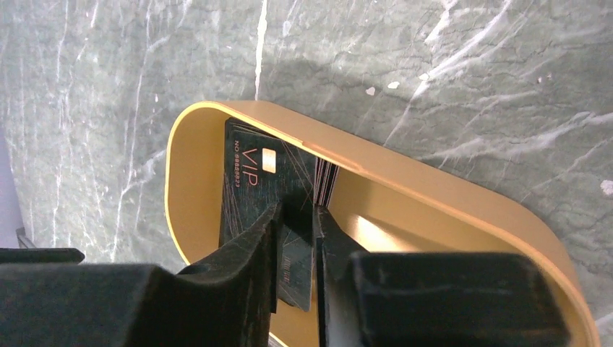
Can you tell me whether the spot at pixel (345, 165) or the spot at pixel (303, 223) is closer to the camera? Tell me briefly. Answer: The spot at pixel (345, 165) is closer to the camera.
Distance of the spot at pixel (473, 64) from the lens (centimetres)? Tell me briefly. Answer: I'd say 12.0 cm.
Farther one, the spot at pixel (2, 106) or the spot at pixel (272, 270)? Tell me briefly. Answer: The spot at pixel (2, 106), it's more distant.
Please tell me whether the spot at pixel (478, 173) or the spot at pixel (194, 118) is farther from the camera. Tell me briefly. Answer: The spot at pixel (194, 118) is further away.
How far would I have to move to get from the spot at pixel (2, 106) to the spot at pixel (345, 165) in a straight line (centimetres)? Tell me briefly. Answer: About 57.8 cm, straight-line.
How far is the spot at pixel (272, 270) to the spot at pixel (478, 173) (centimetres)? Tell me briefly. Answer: 9.4 cm
